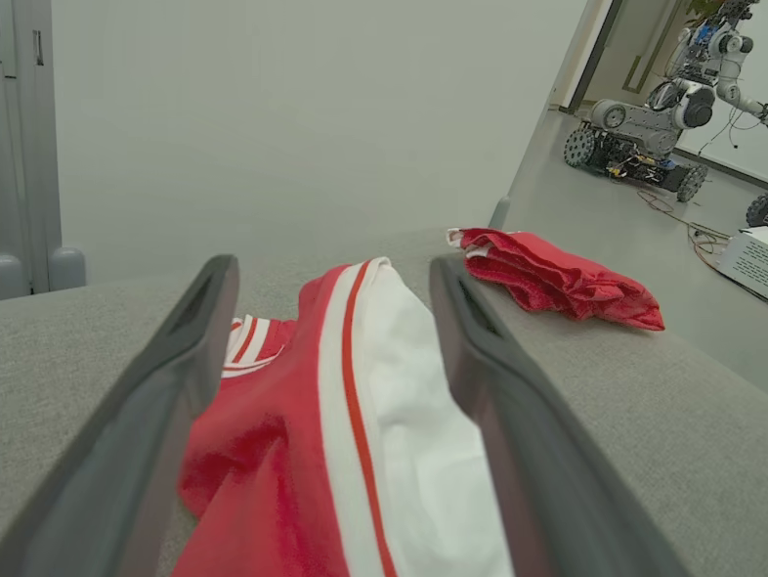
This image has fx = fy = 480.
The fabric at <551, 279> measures 2.2in across.
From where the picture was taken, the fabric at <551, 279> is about 16.4in away.
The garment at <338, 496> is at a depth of 5.0in.
